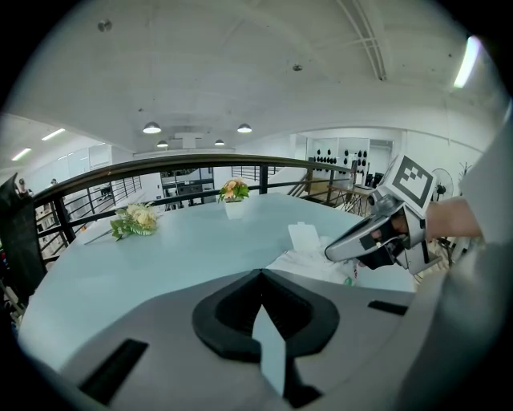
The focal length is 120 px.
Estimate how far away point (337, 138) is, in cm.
396.4
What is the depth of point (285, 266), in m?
0.193
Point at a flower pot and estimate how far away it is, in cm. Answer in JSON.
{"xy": [234, 209], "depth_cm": 41.9}
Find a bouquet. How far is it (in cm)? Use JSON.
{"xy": [236, 190], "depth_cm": 40.9}
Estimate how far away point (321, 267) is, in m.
0.183
